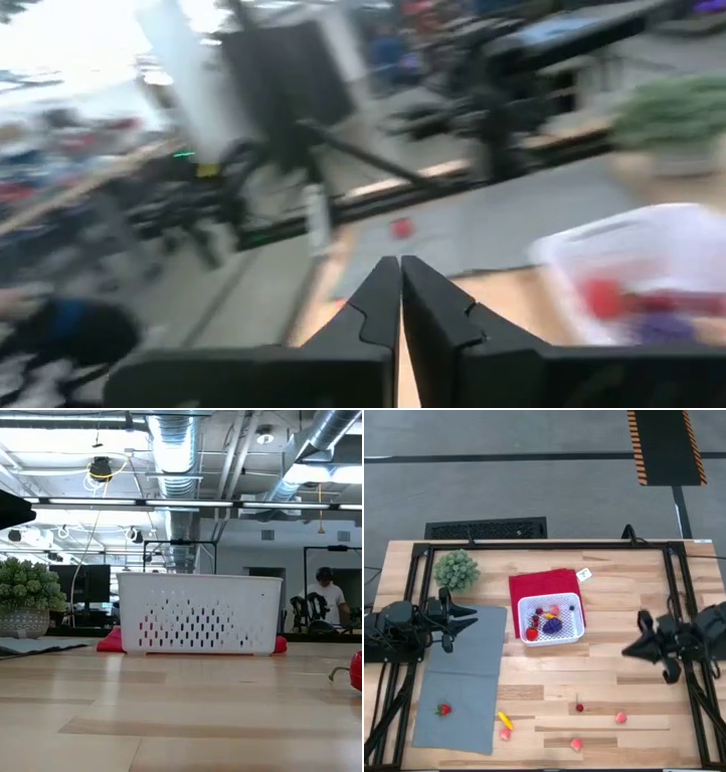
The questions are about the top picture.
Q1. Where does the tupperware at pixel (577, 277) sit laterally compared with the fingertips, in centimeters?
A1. Right: 21.5 cm.

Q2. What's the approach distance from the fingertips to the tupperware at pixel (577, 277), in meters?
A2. 0.242 m.

